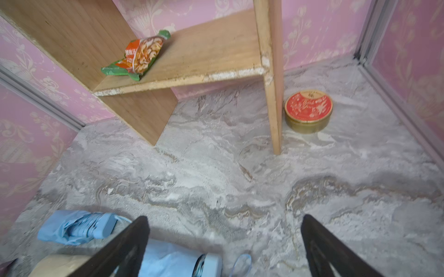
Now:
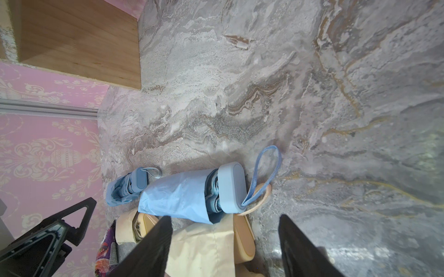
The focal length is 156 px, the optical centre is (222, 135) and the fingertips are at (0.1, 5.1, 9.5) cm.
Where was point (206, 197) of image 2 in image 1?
[192, 276]
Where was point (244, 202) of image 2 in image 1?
out of view
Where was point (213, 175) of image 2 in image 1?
[200, 259]
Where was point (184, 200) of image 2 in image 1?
[170, 271]
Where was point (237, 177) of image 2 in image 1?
[218, 268]
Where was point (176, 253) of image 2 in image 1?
out of view
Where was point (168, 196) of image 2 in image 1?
[152, 261]
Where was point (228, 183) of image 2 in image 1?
[212, 272]
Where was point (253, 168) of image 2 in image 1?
[229, 265]
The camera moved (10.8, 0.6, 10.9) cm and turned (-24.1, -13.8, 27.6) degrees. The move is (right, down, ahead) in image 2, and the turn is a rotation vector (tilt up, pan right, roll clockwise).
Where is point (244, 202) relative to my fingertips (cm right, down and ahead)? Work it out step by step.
In image 1: out of view, so can't triangulate
Depth ≈ 17.3 cm
Right of the camera ≈ 2.5 cm
Down from the camera ≈ 6.9 cm
Offset = (right, down, depth) − fingertips = (2.5, 6.9, 17.3) − (0.1, 5.1, 9.5) = (2.4, 1.8, 7.8) cm
Between the fingers? no
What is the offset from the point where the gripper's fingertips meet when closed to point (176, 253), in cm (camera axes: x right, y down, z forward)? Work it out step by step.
In image 1: out of view, so can't triangulate
Depth ≈ 22.2 cm
Right of the camera ≈ -6.5 cm
Down from the camera ≈ 15.6 cm
Offset = (right, down, depth) − fingertips = (-6.5, 15.6, 22.2) − (0.1, 5.1, 9.5) = (-6.6, 10.5, 12.7) cm
Between the fingers? no
